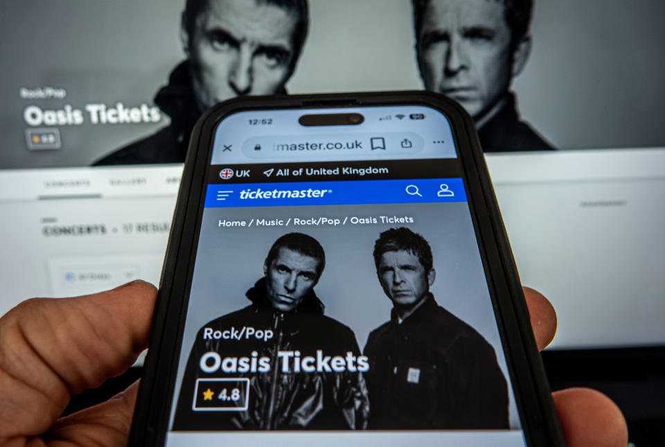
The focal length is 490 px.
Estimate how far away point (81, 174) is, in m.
0.166
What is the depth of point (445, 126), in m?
0.130
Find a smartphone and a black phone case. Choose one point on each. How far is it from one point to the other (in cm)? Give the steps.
Smartphone: pixel (341, 285), depth ~ 10.7 cm
Black phone case: pixel (482, 222), depth ~ 11.4 cm
Offset across the image ~ 3.6 cm
Depth offset = 11.4 - 10.7 = 0.7 cm
Distance = sqrt(offset across the image**2 + depth offset**2) = sqrt(3.6**2 + 0.7**2) = 3.7 cm
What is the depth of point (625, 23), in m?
0.159
